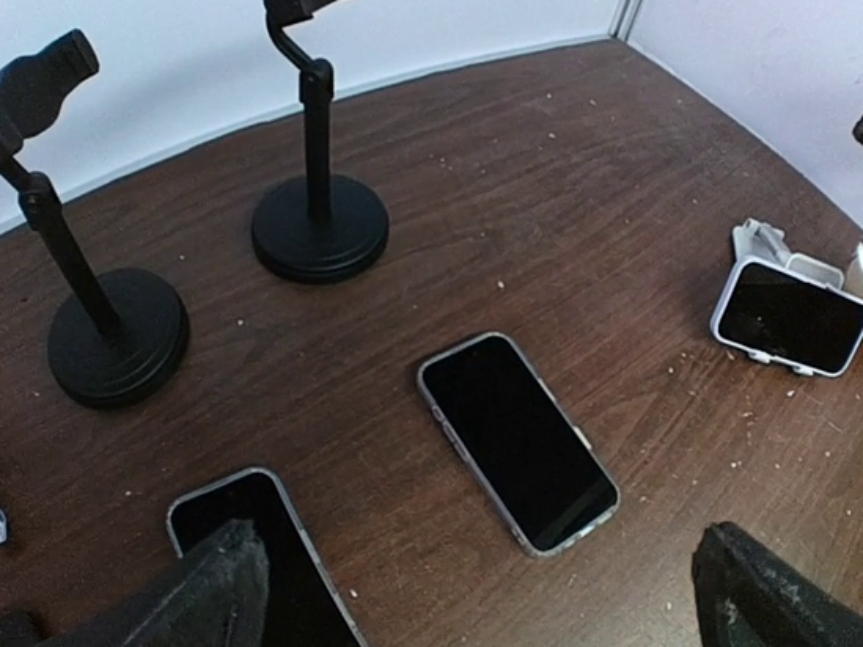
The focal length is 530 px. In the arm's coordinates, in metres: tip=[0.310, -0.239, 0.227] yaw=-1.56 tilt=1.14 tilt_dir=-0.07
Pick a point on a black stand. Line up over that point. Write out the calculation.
Black stand: pixel (321, 226)
Where the gripper would land: (416, 624)
Offset right in the picture ≈ -0.095 m
Offset up in the picture ≈ 0.272 m
Picture right, in the arm's axes = (cos(yaw), sin(yaw)) = (cos(-1.56), sin(-1.56)) = (0.011, -1.000)
Picture up, in the arm's axes = (-sin(yaw), cos(yaw)) = (1.000, 0.011)
Move = offset right × picture right + offset up × picture up = -0.095 × (0.011, -1.000) + 0.272 × (1.000, 0.011) = (0.271, 0.098) m
Target = tip + move = (0.310, -0.239) + (0.271, 0.098) = (0.581, -0.141) m
Distance to move = √(0.271² + 0.098²) = 0.288 m
Lined up to begin with (within 0.02 m)? 0.288 ≥ 0.02, so no
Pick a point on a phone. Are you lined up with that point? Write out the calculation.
Phone: pixel (533, 462)
Where the gripper would land: (416, 624)
Offset right in the picture ≈ 0.067 m
Offset up in the picture ≈ 0.103 m
Picture right, in the arm's axes = (cos(yaw), sin(yaw)) = (cos(-1.56), sin(-1.56)) = (0.011, -1.000)
Picture up, in the arm's axes = (-sin(yaw), cos(yaw)) = (1.000, 0.011)
Move = offset right × picture right + offset up × picture up = 0.067 × (0.011, -1.000) + 0.103 × (1.000, 0.011) = (0.104, -0.066) m
Target = tip + move = (0.310, -0.239) + (0.104, -0.066) = (0.414, -0.305) m
Distance to move = √(0.104² + (-0.066)²) = 0.123 m
Lined up (within 0.02 m)? 0.123 ≥ 0.02, so no
